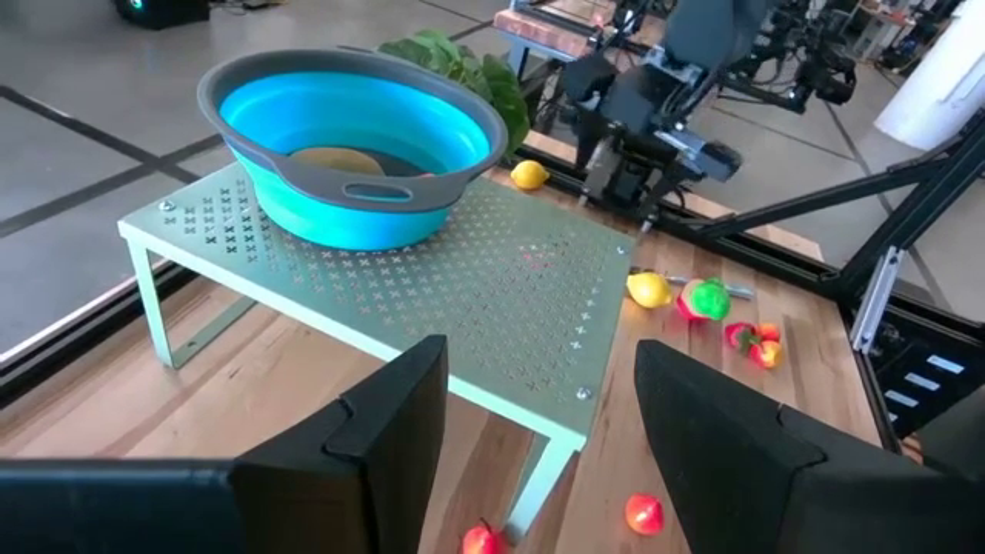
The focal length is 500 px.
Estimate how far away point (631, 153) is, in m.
0.744
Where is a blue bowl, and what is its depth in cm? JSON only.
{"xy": [288, 100], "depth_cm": 38.2}
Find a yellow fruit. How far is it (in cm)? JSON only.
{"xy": [648, 285], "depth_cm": 60.7}
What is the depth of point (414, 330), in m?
0.303
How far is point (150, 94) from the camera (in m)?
2.341
